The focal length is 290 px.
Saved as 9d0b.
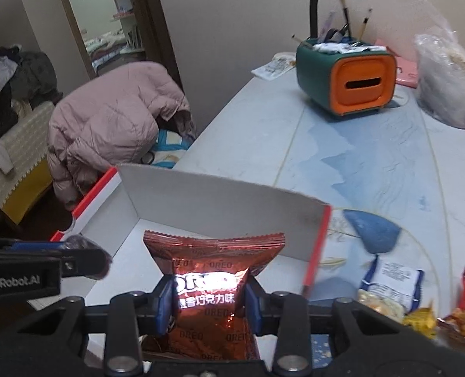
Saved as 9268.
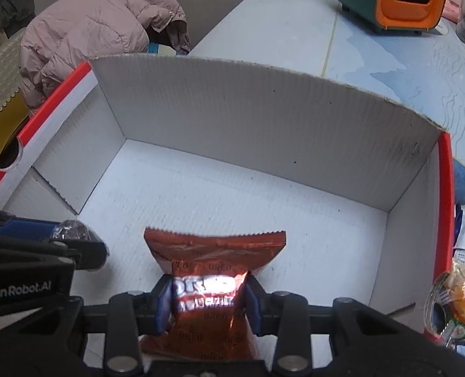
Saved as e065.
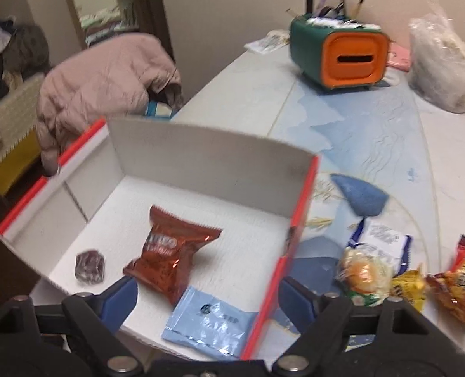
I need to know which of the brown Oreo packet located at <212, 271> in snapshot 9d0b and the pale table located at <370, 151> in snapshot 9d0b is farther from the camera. The pale table
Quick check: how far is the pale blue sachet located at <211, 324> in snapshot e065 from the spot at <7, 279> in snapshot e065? 128.9 centimeters
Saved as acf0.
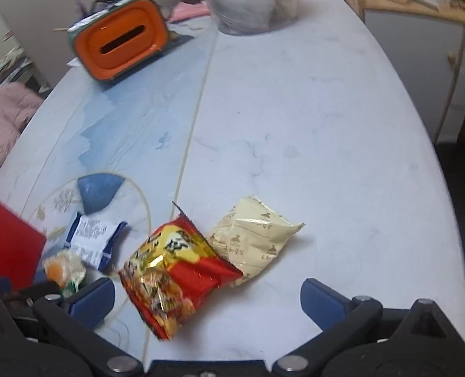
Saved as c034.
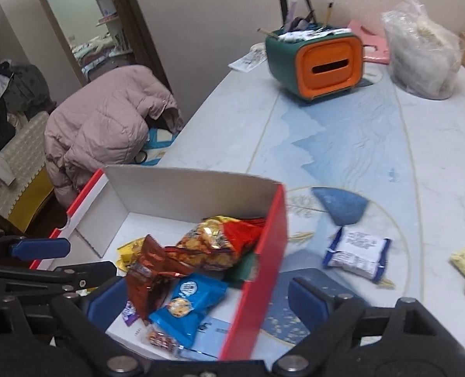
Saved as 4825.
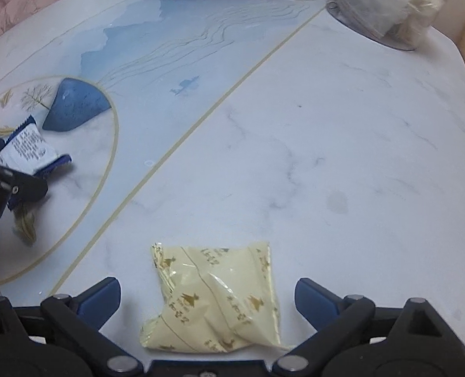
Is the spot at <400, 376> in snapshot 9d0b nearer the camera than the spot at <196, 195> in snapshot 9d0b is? Yes
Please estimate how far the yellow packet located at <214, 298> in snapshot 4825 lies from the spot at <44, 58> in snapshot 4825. 37.0 centimeters
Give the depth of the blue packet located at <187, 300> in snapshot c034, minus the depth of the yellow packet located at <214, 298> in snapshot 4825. 17.7 centimeters
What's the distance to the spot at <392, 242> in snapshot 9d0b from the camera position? 34.8 centimeters
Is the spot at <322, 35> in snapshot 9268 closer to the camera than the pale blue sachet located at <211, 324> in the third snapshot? No
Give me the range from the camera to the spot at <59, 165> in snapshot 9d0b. 94.2 centimeters
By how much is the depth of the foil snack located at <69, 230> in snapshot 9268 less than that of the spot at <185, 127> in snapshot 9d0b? 98.3 centimeters
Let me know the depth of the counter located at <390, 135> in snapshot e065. 46.9 centimeters
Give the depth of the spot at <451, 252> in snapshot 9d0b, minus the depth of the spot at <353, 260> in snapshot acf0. 7.9 centimeters
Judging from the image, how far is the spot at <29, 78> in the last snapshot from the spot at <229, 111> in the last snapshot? 25.4 centimeters
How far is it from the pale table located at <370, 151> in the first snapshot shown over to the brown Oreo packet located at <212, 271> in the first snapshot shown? 45.4 centimeters
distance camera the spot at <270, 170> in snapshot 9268 25.2 centimeters
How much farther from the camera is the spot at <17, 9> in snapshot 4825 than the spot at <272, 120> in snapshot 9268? 40.9 centimeters
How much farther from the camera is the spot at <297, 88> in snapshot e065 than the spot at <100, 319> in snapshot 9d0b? 51.2 centimeters
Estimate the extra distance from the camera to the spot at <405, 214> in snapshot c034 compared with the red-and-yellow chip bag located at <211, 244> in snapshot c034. 5.4 centimeters
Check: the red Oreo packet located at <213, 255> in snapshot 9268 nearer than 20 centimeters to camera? Yes
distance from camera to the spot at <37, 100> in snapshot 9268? 76.4 centimeters
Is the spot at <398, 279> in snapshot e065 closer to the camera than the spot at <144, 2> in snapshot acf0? Yes
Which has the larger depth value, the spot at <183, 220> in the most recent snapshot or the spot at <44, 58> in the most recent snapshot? The spot at <44, 58> in the most recent snapshot
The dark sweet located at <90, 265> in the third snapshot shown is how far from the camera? 29.2 centimeters
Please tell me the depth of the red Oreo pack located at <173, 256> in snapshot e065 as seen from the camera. 26.3 centimeters
